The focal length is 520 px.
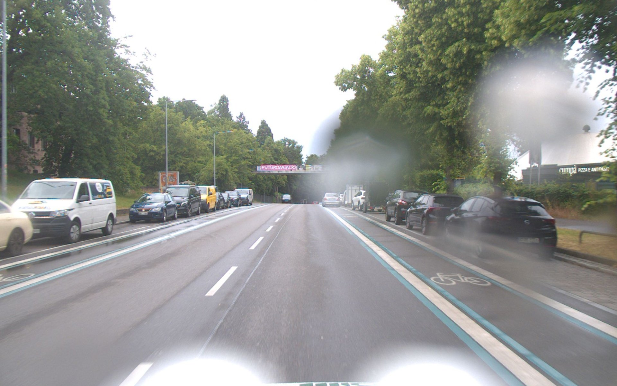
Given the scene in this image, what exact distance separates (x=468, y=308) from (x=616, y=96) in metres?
8.05

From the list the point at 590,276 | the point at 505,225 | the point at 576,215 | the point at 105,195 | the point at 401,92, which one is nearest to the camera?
the point at 590,276

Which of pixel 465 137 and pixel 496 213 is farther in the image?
pixel 465 137

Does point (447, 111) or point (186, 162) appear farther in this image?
point (186, 162)

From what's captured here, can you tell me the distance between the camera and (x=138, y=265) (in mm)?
10906

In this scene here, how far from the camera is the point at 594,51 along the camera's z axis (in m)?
11.2

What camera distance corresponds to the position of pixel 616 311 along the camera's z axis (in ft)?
22.1

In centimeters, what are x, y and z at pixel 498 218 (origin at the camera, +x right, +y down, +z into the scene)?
(435, 64, 1219)

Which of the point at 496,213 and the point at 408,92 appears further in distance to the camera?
the point at 408,92

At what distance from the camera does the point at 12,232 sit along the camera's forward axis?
12.7 meters

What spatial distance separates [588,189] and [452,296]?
17807mm

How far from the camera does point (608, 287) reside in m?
8.63

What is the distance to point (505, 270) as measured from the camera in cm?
1039

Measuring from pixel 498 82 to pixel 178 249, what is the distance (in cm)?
1353

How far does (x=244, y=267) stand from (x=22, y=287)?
3.82 meters

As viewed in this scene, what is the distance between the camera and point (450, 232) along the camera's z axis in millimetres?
15258

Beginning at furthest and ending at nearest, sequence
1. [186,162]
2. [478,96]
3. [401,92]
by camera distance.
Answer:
1. [186,162]
2. [401,92]
3. [478,96]

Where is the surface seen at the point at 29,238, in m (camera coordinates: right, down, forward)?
(-7.40, 1.20, 13.51)

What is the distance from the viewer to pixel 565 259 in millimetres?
12146

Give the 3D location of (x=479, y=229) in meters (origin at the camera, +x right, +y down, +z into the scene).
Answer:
(4.14, 0.93, 12.95)

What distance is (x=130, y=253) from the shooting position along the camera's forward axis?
12788 millimetres

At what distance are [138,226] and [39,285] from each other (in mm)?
15115

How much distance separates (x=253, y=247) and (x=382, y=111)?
21.5 meters
